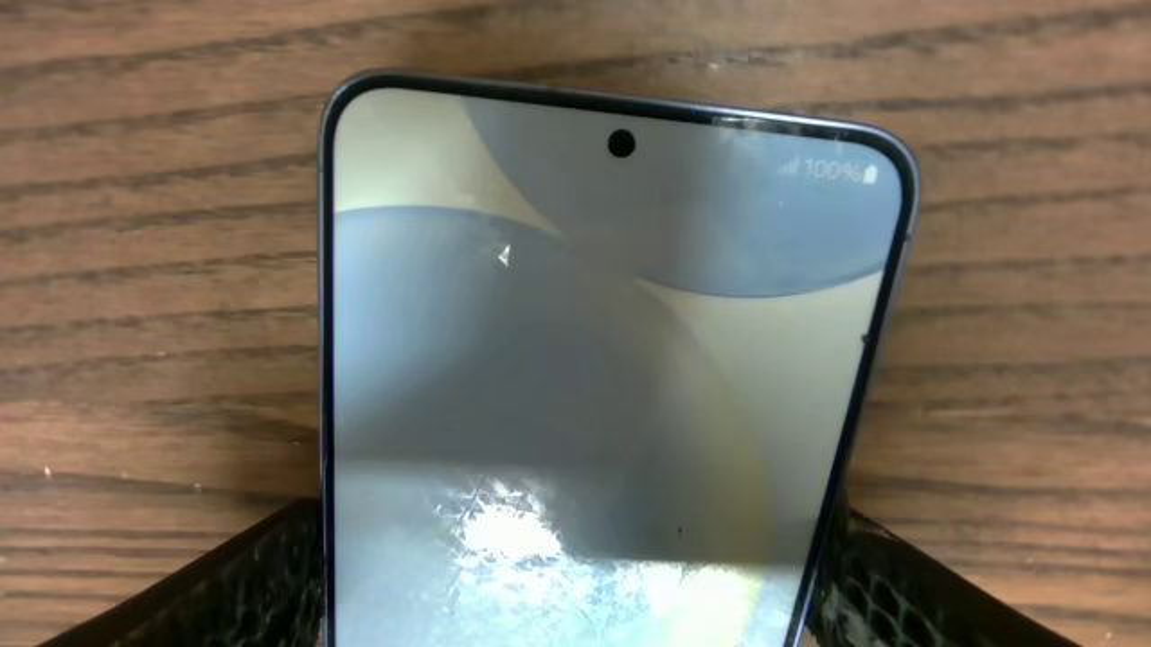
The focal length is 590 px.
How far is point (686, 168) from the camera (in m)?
0.073
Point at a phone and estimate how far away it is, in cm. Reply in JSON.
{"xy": [614, 259], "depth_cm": 7.5}
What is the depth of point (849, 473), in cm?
9.1
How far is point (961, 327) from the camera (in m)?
0.084
